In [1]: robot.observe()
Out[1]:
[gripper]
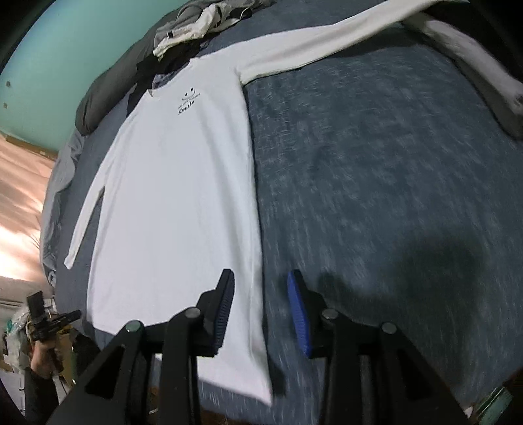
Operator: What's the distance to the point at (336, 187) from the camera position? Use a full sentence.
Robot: The point at (336, 187) is at a depth of 14 cm.
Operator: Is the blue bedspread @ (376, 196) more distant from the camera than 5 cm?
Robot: yes
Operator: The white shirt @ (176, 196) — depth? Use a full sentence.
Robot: The camera's distance to the white shirt @ (176, 196) comes out to 22 cm.
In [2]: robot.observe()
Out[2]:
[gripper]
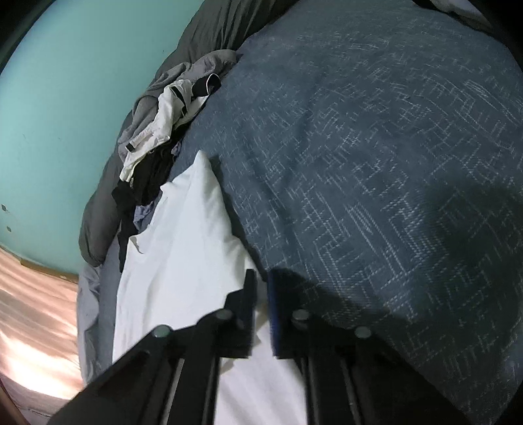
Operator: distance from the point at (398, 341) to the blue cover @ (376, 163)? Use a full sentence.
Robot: Between the point at (398, 341) and the blue cover @ (376, 163), the distance is 10 cm.
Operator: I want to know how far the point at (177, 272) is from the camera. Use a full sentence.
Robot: Along the camera's viewing axis, the point at (177, 272) is 22 cm out.
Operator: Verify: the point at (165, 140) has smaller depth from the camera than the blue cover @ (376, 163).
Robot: no
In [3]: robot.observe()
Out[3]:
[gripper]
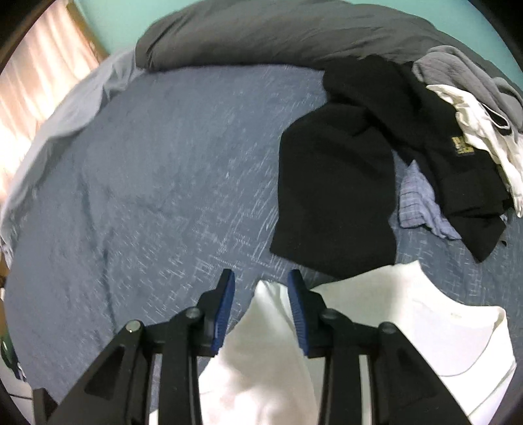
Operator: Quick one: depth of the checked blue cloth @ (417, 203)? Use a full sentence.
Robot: Measured from the camera, the checked blue cloth @ (417, 203) is 15 cm away.
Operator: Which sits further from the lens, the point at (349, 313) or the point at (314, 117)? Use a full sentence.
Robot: In this photo, of the point at (314, 117) and the point at (349, 313), the more distant one is the point at (314, 117).
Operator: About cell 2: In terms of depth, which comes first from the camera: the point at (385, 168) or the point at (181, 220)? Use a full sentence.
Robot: The point at (385, 168) and the point at (181, 220) differ in depth, and the closer of them is the point at (385, 168).
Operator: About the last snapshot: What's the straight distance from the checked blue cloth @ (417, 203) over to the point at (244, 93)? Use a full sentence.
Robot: The vector from the checked blue cloth @ (417, 203) to the point at (244, 93) has a length of 31 cm.
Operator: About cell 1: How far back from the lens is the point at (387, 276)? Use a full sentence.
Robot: From the lens, the point at (387, 276) is about 11 cm away.
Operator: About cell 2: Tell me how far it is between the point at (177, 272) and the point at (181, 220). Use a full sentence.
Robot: The real-world distance between the point at (177, 272) and the point at (181, 220) is approximately 6 cm.
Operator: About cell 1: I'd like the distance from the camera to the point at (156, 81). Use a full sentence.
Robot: Relative to the camera, the point at (156, 81) sits at a depth of 40 cm.
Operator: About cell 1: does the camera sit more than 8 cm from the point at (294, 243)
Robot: yes
